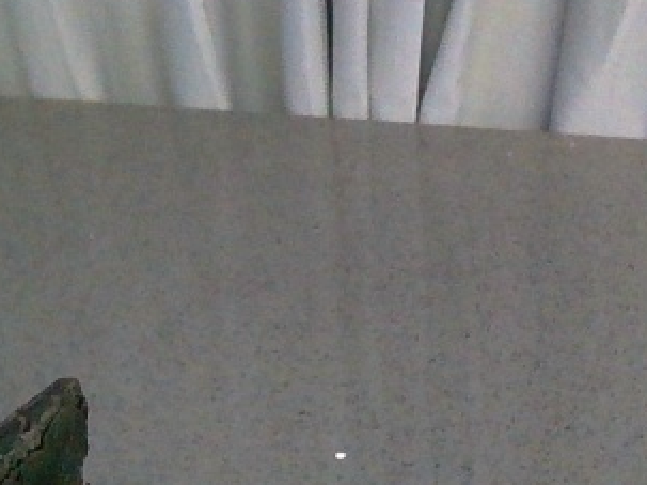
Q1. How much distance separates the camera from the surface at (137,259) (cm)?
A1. 54.6 centimeters

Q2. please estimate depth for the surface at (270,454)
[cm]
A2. 40.4 centimeters

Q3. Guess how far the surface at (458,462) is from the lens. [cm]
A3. 39.2 centimeters

